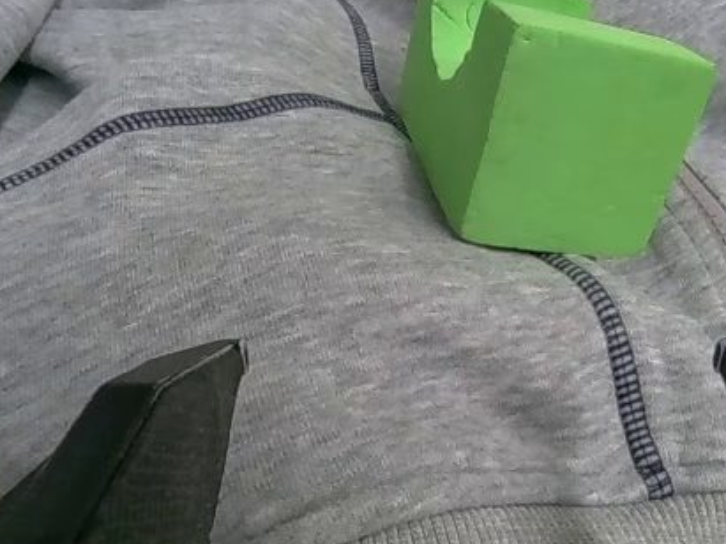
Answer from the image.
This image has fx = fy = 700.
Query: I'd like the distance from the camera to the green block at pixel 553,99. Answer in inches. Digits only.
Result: 5.4
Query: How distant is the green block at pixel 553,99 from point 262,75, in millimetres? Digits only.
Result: 80
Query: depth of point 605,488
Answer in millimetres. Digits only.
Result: 122
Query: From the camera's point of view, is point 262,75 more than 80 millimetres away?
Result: yes
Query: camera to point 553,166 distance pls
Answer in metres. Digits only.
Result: 0.144
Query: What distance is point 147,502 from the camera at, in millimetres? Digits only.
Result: 71
